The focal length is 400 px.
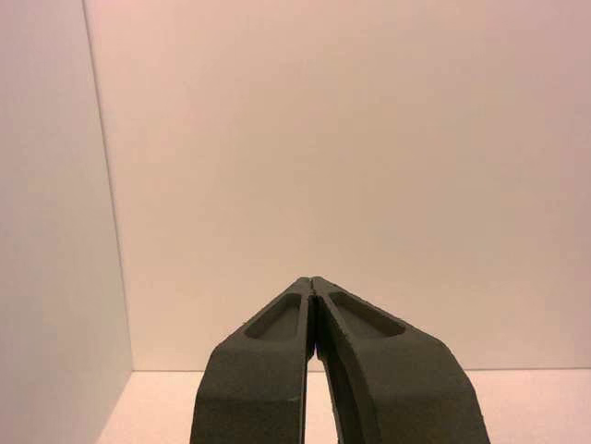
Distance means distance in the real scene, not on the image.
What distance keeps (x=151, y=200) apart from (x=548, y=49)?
0.583m

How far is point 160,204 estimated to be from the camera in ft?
1.964

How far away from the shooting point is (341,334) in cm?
9.6

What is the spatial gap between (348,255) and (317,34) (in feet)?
1.033

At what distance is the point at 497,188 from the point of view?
0.580m

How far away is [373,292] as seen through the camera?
631 millimetres

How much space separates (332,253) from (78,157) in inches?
14.84

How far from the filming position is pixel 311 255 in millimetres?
616

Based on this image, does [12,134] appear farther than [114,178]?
No

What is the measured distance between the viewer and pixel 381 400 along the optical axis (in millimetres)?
71

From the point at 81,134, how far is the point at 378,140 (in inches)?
15.69

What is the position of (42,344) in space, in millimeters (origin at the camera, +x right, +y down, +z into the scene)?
(-280, 136, 433)

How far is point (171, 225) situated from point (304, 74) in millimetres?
295

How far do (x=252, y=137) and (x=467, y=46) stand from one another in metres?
0.309

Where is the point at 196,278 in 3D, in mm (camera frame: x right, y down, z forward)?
(-158, 91, 636)

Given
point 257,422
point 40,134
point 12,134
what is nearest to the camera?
point 257,422

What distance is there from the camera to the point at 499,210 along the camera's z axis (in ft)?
1.932

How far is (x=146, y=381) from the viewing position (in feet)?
2.142

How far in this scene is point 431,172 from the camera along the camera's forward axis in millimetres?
575

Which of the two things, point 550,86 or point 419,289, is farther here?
point 419,289

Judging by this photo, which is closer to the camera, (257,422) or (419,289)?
(257,422)

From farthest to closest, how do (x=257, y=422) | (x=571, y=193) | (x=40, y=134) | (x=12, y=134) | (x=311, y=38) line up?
(x=571, y=193) > (x=311, y=38) > (x=40, y=134) > (x=12, y=134) > (x=257, y=422)

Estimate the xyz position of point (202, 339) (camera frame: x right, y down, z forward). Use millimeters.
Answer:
(-156, 199, 668)
